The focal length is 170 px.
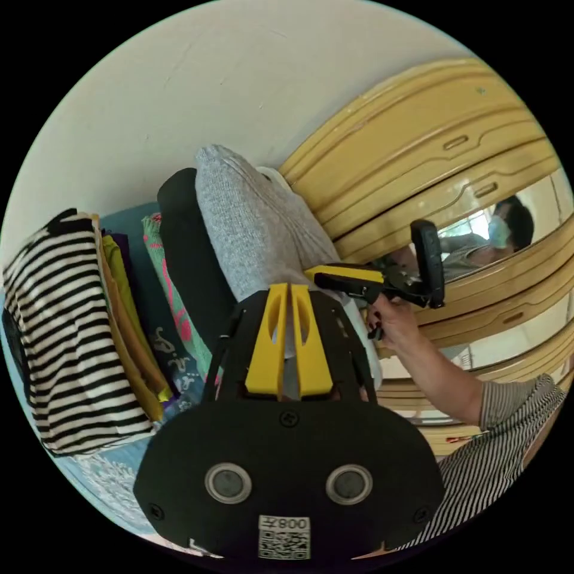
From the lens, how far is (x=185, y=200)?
0.182m

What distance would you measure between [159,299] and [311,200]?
41.7 cm

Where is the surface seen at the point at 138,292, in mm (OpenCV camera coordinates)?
(-317, 3, 266)

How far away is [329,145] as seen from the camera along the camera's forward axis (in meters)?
0.279

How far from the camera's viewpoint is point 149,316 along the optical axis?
277 mm

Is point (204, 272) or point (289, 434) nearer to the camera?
point (289, 434)

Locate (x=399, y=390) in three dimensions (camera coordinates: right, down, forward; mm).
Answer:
(361, 327, 419)

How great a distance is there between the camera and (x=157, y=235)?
230 millimetres

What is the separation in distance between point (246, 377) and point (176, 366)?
33.8 centimetres

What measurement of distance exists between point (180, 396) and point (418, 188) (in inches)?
25.06

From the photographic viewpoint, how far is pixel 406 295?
0.175 m

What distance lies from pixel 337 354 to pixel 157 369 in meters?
0.282

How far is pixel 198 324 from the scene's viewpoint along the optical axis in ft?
0.651

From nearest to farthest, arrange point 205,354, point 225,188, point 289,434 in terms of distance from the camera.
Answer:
point 289,434, point 225,188, point 205,354

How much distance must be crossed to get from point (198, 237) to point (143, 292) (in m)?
0.221

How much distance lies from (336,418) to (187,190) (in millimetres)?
275

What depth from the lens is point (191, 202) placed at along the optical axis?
0.604ft

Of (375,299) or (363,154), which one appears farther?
(363,154)

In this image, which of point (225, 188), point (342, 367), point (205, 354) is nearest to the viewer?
point (342, 367)

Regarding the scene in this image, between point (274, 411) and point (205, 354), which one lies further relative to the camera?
point (205, 354)

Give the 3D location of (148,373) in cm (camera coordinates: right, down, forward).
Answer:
(-21.3, 12.6, 18.0)

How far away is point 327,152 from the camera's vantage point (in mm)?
290

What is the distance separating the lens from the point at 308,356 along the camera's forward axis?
7.3cm
